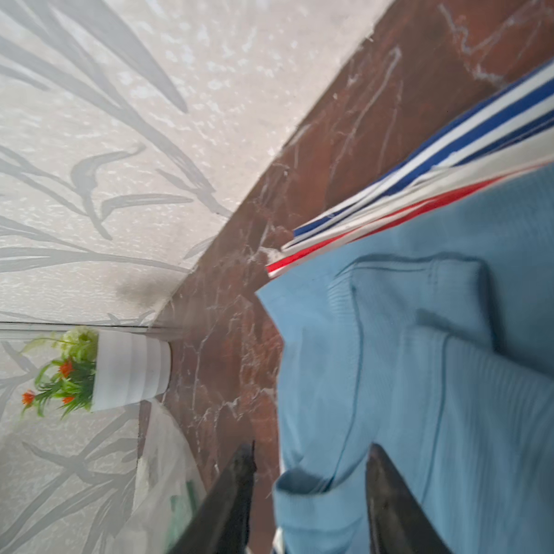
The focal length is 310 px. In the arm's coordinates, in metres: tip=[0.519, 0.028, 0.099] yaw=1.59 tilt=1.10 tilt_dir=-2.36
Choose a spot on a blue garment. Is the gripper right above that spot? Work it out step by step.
Blue garment: pixel (529, 337)
Spot straight below the gripper: (408, 435)
Offset right in the picture ~ 0.047 m
Offset up in the picture ~ 0.033 m
Picture right, in the arm's axes = (cos(yaw), sin(yaw)) = (cos(1.59), sin(1.59)) = (-0.019, 1.000)
Picture up, in the arm's axes = (-sin(yaw), cos(yaw)) = (-1.000, -0.019)
Move = offset right * picture right + offset up * picture up = 0.047 * (-0.019, 1.000) + 0.033 * (-1.000, -0.019) = (-0.034, 0.046) m
Goal = tip + move = (0.519, 0.028) + (-0.034, 0.046) = (0.485, 0.074) m
Distance to move = sqrt((-0.034)**2 + 0.046**2) = 0.057 m
Lined up (within 0.02 m)? 0.057 >= 0.02, so no
